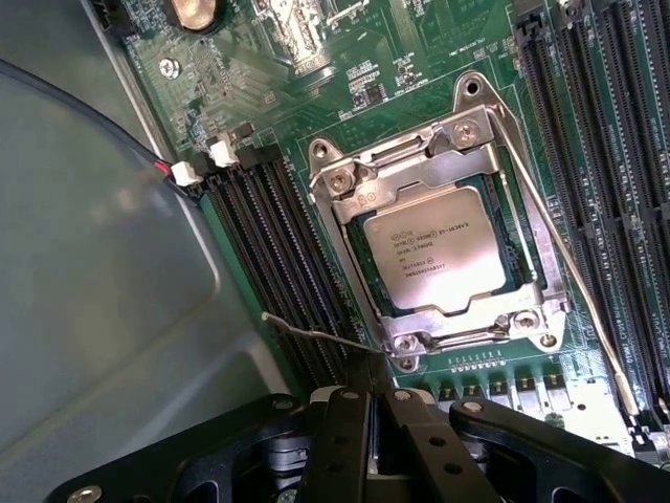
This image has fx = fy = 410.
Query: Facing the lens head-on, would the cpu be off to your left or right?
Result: Left
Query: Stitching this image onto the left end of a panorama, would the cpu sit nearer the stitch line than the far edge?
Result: Yes
